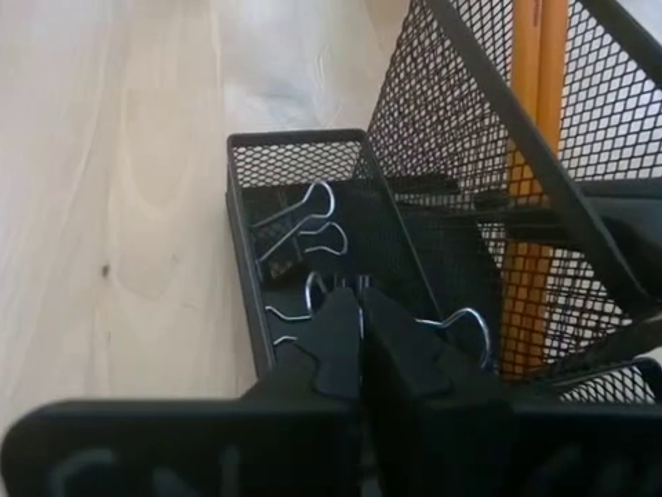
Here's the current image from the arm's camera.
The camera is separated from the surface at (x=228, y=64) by 25.4 centimetres.
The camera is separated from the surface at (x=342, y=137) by 19.4 centimetres.
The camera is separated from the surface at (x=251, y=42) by 26.9 centimetres.
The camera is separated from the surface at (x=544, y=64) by 13.8 centimetres.
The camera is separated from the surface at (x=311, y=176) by 20.1 centimetres.
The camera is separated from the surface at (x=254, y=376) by 16.1 centimetres.
